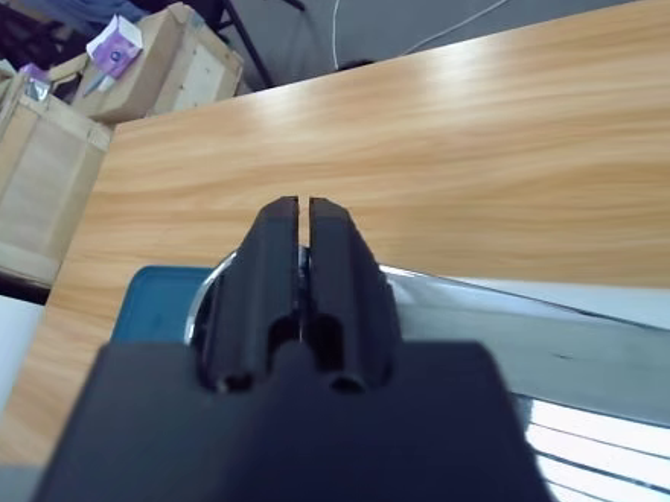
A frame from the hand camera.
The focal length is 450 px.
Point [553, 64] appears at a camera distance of 42.9 centimetres.
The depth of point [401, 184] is 46.8 centimetres.
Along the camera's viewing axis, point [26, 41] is 188.7 centimetres out.
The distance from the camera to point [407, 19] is 162.6 centimetres.
